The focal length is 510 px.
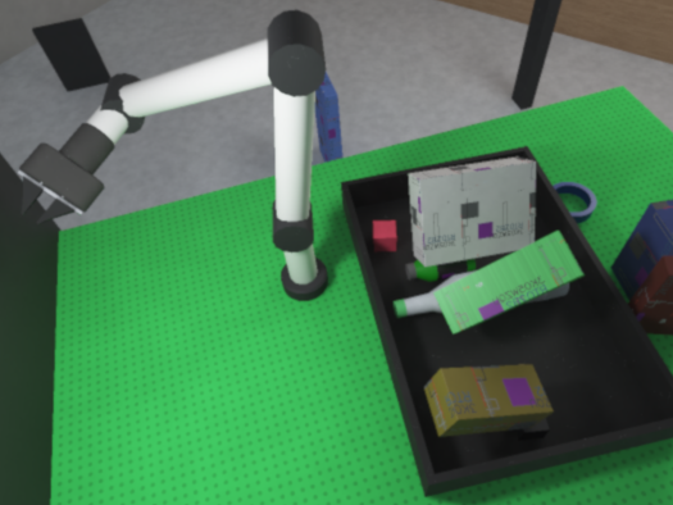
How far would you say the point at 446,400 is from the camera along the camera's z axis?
0.690 meters

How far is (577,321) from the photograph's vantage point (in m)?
0.901

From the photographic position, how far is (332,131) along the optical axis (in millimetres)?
2232

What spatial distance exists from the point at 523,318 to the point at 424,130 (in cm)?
190.9

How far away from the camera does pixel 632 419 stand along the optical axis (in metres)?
0.789

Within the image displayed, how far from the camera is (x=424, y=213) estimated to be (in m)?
0.857

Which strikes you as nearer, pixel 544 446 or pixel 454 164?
pixel 544 446

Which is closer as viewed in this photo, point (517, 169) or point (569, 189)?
point (517, 169)

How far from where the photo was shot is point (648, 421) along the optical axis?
2.579ft

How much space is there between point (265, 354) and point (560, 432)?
0.501m

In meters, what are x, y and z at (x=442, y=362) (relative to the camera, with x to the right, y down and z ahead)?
(0.183, 0.188, 0.872)

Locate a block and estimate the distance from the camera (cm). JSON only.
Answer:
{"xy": [385, 235], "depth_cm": 99.6}

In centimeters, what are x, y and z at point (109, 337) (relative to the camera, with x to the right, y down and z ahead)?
(-42.1, 15.9, 95.5)

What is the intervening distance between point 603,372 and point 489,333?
7.53 inches

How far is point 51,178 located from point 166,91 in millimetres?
227

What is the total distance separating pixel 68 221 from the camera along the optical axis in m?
2.452

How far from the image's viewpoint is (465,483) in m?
0.729

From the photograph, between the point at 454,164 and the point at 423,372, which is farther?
the point at 454,164
